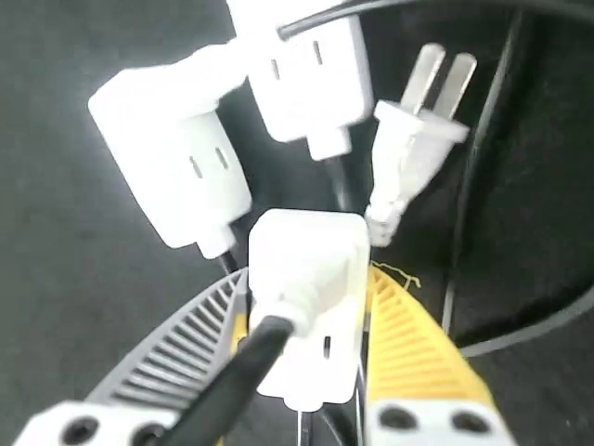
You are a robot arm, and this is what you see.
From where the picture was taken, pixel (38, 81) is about 16.5 cm away.
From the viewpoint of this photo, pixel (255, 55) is 11.3 cm away.
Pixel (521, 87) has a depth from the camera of 11.0 cm.
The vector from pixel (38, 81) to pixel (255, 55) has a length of 10.3 cm.
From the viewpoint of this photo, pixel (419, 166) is 11.0 cm away.
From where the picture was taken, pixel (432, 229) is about 12.4 cm away.
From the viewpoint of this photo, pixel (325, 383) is 11.3 cm away.
